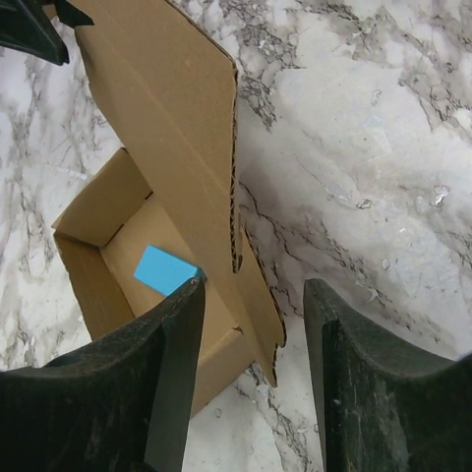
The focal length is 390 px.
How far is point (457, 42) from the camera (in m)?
0.25
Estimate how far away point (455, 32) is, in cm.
25.2
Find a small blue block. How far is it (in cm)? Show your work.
Pixel: (161, 270)
Edge pixels: (158, 291), (176, 257)
Apparent span = √((176 - 158)² + (291 - 257)²) = 38 px
Physical span ≈ 2.8 cm
Distance = focal length · physical span / apparent span = 390 · 2.8 / 38 = 28.7 cm
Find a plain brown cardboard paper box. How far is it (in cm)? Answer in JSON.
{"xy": [163, 83], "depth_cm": 15.4}
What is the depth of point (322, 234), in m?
0.26
